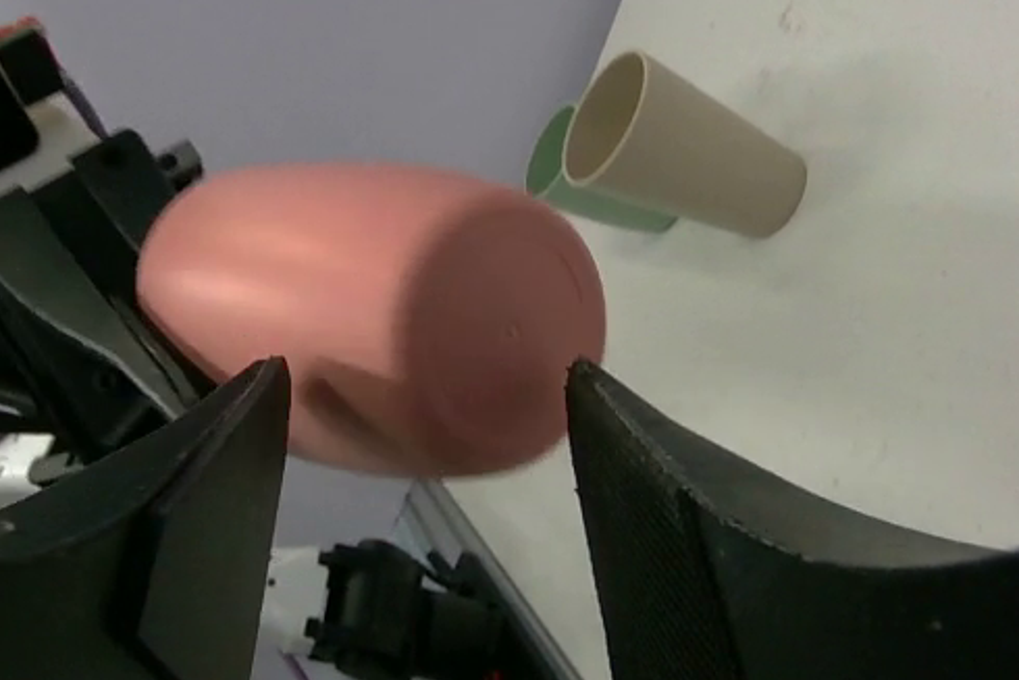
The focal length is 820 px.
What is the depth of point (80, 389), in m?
0.222
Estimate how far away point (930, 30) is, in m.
0.440
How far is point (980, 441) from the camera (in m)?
0.334
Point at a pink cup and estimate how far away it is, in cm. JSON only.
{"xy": [427, 300], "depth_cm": 13.7}
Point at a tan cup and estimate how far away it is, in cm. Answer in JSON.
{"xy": [649, 142], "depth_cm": 44.8}
